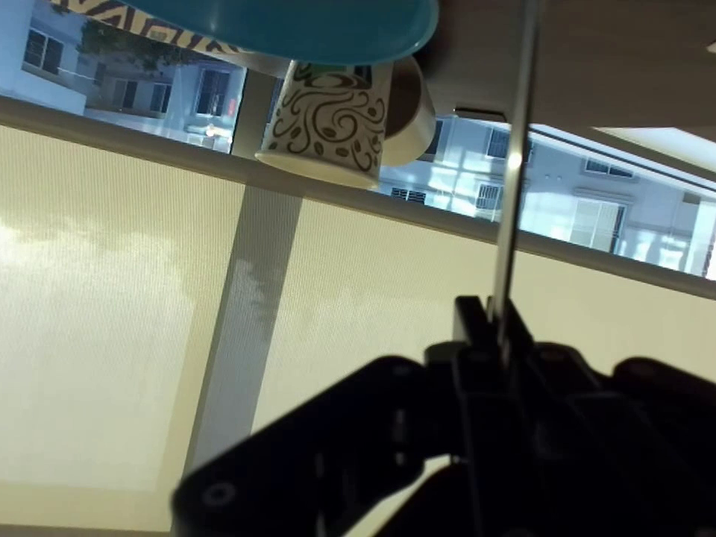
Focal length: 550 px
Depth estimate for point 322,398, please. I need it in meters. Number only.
0.111
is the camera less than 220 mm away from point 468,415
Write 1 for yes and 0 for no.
1
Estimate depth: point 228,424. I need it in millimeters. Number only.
894
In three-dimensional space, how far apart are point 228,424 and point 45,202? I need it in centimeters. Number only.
42.7
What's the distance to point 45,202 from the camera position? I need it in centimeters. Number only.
79.4
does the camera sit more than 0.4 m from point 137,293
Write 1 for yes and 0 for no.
1
